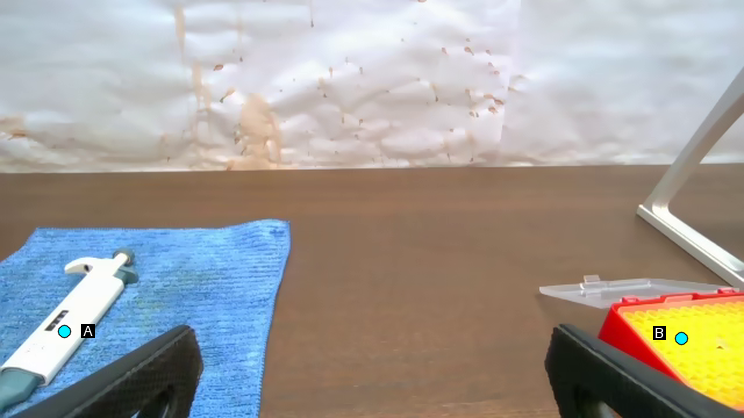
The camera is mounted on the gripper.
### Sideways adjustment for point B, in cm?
20.1 centimeters right

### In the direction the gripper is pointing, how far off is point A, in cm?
about 13.1 centimeters

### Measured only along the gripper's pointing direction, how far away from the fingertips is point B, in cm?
about 12.5 centimeters

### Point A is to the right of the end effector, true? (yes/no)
no

